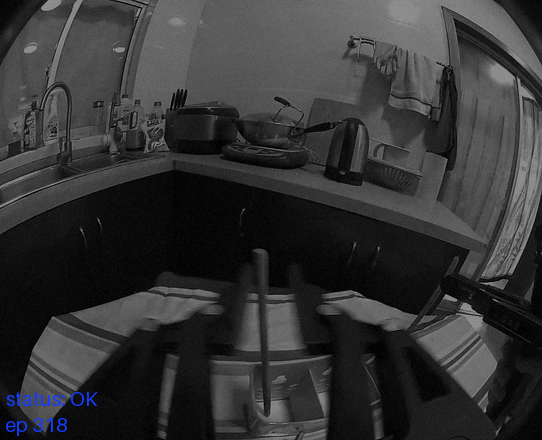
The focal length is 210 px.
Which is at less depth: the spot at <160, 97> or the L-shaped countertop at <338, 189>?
the L-shaped countertop at <338, 189>

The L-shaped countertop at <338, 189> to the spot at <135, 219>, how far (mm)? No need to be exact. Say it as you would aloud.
six hundred sixty-seven millimetres

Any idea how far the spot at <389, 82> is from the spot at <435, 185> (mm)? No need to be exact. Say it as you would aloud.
five hundred seventy-six millimetres

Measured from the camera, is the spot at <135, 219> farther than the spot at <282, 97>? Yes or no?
no

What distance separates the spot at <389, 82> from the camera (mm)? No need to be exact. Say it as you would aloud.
seven hundred seventy-six millimetres

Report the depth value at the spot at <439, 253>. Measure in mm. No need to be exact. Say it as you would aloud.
four hundred sixty-eight millimetres

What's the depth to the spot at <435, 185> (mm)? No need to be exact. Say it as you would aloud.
six hundred ninety-three millimetres

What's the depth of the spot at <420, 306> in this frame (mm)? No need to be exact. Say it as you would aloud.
five hundred thirty-eight millimetres

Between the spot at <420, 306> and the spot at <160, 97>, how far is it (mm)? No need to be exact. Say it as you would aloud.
one thousand seven hundred twenty-five millimetres

